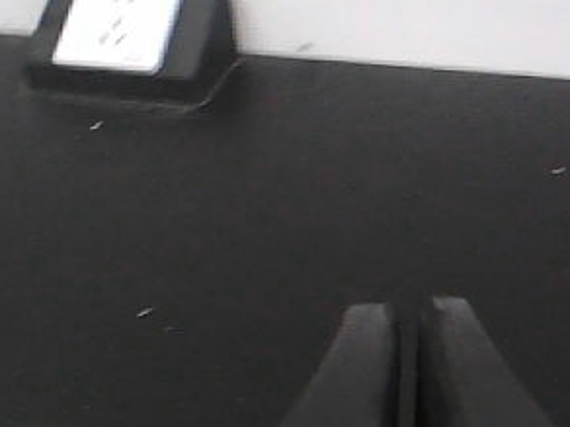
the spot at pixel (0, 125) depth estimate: 77.6 cm
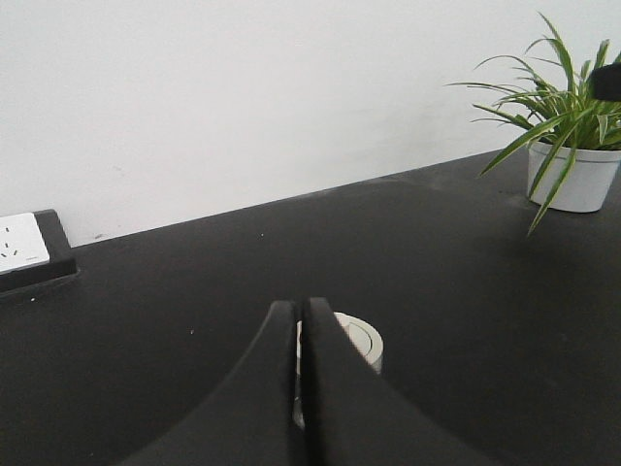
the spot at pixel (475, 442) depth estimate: 42.4 cm
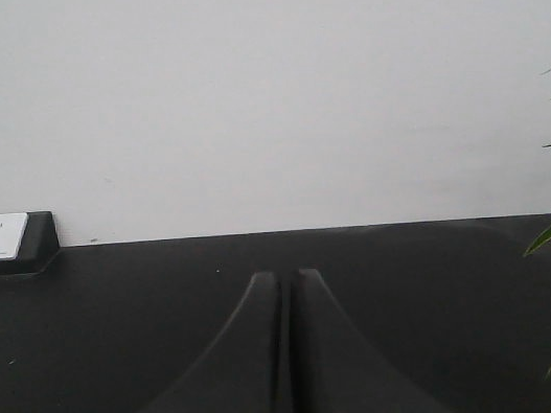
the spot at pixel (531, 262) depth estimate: 77.6 cm
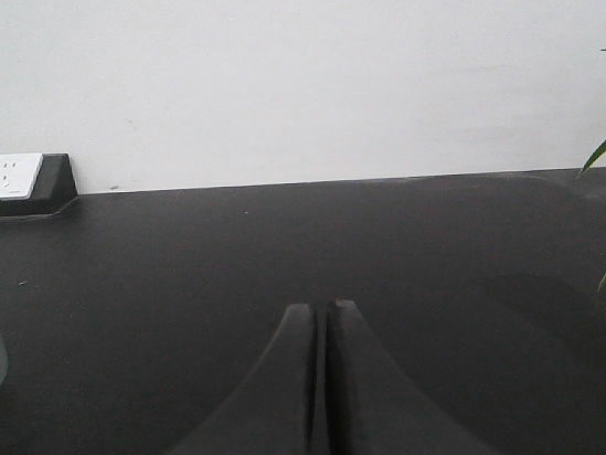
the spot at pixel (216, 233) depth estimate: 71.7 cm
